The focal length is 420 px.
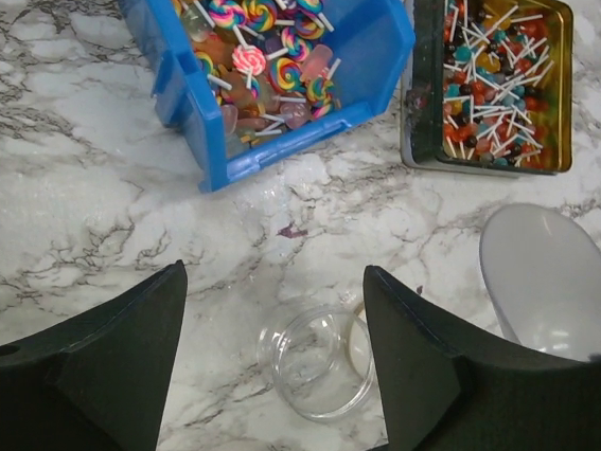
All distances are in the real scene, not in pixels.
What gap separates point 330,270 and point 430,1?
254 millimetres

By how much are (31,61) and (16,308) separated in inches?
6.58

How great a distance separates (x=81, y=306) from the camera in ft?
0.945

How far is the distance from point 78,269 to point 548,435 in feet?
0.989

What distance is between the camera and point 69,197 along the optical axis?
0.935ft

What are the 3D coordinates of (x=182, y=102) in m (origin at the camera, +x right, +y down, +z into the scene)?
(-0.068, -0.072, 0.239)

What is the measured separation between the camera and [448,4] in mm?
395

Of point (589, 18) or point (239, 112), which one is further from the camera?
point (589, 18)

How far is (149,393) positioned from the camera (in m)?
0.109

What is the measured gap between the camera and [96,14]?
0.955ft

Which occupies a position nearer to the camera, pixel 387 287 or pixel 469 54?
pixel 387 287

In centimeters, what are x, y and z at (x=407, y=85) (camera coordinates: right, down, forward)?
(10.1, -13.3, 39.2)

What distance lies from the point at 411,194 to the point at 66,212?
0.297 m

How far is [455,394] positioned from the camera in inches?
2.66

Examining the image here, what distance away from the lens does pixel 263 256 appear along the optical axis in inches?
13.49

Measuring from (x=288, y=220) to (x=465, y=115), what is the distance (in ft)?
0.690

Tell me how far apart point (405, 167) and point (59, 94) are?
0.295 m

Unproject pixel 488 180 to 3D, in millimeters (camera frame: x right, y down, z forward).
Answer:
(200, -48, 444)

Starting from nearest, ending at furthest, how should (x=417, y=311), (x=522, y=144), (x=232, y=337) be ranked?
1. (x=417, y=311)
2. (x=232, y=337)
3. (x=522, y=144)

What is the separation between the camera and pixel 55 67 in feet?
0.922

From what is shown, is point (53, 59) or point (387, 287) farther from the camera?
point (53, 59)

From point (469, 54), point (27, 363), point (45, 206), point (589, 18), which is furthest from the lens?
point (589, 18)

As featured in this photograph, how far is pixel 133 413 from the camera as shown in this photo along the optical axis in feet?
0.320
